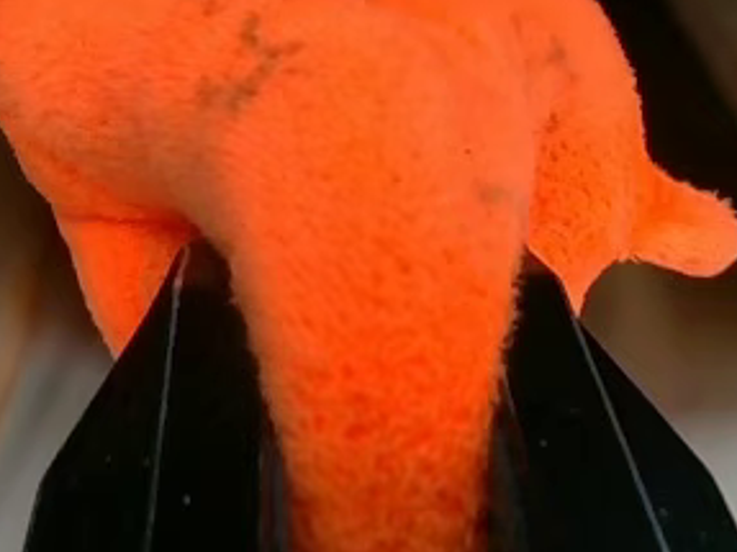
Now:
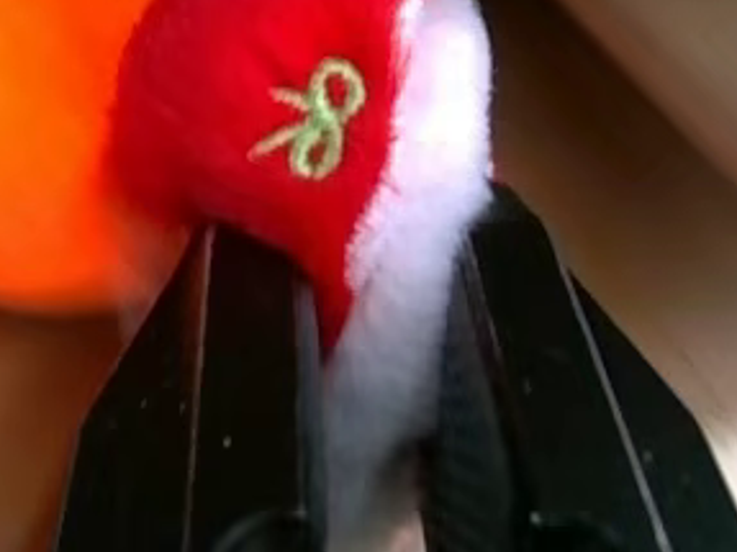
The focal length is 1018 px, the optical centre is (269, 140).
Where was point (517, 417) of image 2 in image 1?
on the gripper
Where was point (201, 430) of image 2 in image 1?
on the gripper
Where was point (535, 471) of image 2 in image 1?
on the gripper
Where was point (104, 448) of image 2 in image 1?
on the gripper
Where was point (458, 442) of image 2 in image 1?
on the gripper
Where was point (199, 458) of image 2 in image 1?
on the gripper
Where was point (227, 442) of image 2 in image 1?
on the gripper
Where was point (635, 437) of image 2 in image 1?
on the gripper
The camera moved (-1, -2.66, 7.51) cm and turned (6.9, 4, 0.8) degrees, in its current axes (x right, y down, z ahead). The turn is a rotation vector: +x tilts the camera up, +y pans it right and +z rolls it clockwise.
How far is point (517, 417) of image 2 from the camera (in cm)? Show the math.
In image 1: it moves with the camera, so can't triangulate
Depth ≈ 6.2 cm
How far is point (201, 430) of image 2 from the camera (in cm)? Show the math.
In image 1: it moves with the camera, so can't triangulate
Depth ≈ 6.2 cm
